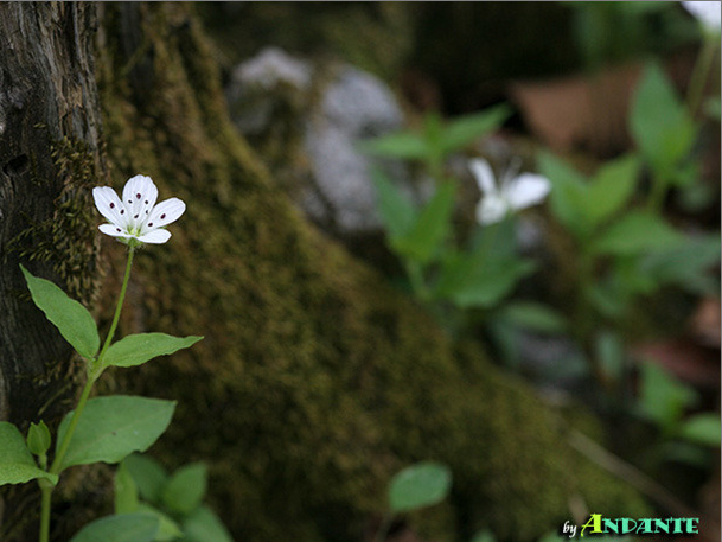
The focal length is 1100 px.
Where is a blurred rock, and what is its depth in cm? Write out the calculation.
Position in the image: (319, 135)
Edges: (257, 55), (381, 228)
Apparent size = sqrt((381 - 257)^2 + (228 - 55)^2) = 213 px
True size ≈ 6.9 cm
Distance = focal length * true size / apparent size = 1100 * 6.9 / 213 = 35.6 cm
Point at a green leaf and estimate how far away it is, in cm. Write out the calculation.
Position in the image: (115, 428)
Edges: (57, 447), (176, 403)
Apparent size = sqrt((176 - 57)^2 + (447 - 403)^2) = 127 px
True size ≈ 2.6 cm
Distance = focal length * true size / apparent size = 1100 * 2.6 / 127 = 22.5 cm
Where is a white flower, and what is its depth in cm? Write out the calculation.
Position in the image: (136, 211)
Edges: (94, 202), (177, 218)
Apparent size = sqrt((177 - 94)^2 + (218 - 202)^2) = 85 px
True size ≈ 1.6 cm
Distance = focal length * true size / apparent size = 1100 * 1.6 / 85 = 20.7 cm
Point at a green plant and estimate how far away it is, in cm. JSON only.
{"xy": [91, 414], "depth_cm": 22.9}
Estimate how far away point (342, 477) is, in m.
0.30
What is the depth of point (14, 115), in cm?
20.9
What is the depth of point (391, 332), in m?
0.33
